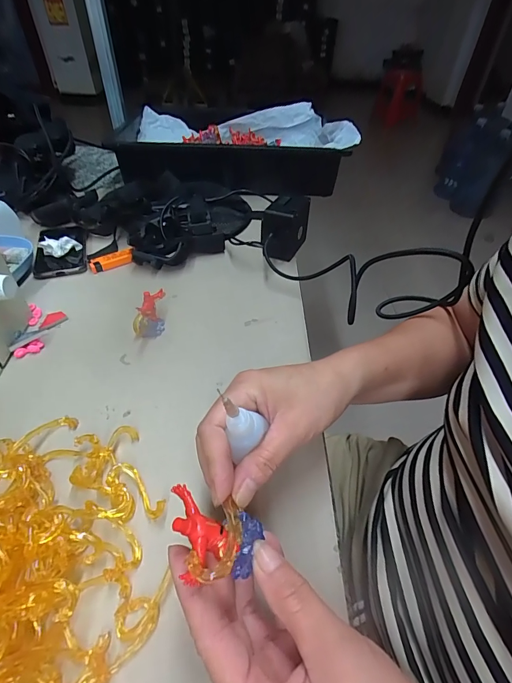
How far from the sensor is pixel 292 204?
508 millimetres

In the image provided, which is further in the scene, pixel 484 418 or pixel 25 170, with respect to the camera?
pixel 25 170

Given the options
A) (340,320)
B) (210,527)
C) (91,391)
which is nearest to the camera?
(210,527)

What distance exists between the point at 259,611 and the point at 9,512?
0.611ft

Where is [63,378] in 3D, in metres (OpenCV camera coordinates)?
(-0.197, 0.038, 0.361)

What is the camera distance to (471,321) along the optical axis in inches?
13.12

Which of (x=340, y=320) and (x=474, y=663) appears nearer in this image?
(x=474, y=663)

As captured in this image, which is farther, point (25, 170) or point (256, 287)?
point (25, 170)

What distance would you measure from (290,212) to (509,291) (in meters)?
0.322

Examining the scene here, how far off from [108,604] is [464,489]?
0.791ft

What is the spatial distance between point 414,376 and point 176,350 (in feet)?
0.804

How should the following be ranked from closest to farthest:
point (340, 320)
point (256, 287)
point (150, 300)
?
1. point (150, 300)
2. point (256, 287)
3. point (340, 320)

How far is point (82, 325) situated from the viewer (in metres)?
0.422

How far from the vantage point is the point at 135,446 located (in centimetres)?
30.9

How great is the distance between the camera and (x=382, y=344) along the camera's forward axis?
31.5cm

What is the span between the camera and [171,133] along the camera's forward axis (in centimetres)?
86.3

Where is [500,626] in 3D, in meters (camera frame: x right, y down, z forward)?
(0.137, 0.160, 0.199)

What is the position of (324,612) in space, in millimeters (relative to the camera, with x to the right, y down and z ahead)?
(31, 124, 162)

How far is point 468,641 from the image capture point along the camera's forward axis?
8.65 inches

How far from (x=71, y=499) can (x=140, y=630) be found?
109 millimetres

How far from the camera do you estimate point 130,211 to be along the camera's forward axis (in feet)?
1.818

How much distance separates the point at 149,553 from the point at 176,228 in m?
0.429

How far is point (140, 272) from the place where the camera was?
508 millimetres
